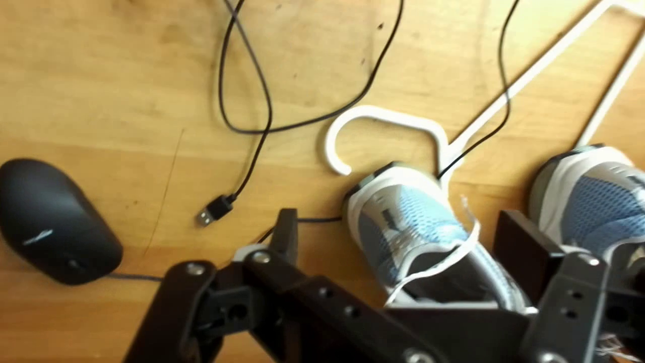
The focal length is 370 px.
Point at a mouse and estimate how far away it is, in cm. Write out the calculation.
Pixel: (57, 220)
Edge pixels: (15, 251), (85, 196)
Apparent span = sqrt((85 - 15)^2 + (251 - 196)^2) = 89 px
Actual span: about 6.1 cm
Depth = focal length * actual span / apparent span = 370 * 6.1 / 89 = 25.4 cm
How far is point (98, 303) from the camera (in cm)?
32.8
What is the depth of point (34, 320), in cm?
32.3
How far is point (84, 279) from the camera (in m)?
0.294
